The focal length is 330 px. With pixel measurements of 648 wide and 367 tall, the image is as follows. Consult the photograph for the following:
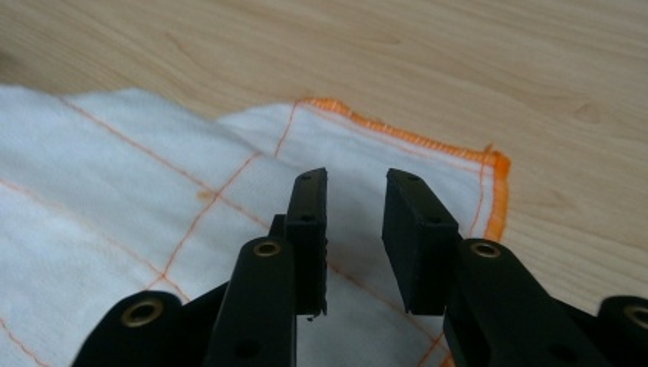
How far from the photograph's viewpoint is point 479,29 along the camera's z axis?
0.652 ft

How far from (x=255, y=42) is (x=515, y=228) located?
0.539 feet

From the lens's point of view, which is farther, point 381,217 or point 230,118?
point 230,118

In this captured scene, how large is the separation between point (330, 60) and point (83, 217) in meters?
0.139

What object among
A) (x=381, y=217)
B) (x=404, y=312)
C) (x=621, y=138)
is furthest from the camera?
(x=621, y=138)

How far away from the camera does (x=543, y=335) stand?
0.157ft

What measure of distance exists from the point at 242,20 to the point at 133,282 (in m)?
0.161

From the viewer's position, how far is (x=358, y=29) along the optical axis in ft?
0.648

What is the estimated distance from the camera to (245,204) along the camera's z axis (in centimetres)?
12.0

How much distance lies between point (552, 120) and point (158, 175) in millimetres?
186

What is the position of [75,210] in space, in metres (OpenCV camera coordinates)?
(-0.097, 0.011, 0.130)

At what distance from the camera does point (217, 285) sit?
0.320ft

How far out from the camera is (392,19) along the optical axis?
20.3cm

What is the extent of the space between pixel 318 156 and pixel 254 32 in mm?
96

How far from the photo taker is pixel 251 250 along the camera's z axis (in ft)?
0.228

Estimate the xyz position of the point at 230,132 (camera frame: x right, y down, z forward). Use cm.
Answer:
(-4.3, -2.4, 15.4)

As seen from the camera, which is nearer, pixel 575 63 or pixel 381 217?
pixel 381 217

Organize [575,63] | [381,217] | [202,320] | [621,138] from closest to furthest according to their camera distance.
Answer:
1. [202,320]
2. [381,217]
3. [621,138]
4. [575,63]

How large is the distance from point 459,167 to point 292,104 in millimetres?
85

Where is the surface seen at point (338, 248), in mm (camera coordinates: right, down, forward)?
(5, 23, 116)

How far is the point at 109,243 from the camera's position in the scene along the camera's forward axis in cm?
12.4

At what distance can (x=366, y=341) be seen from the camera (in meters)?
0.111

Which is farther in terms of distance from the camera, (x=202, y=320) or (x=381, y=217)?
(x=381, y=217)
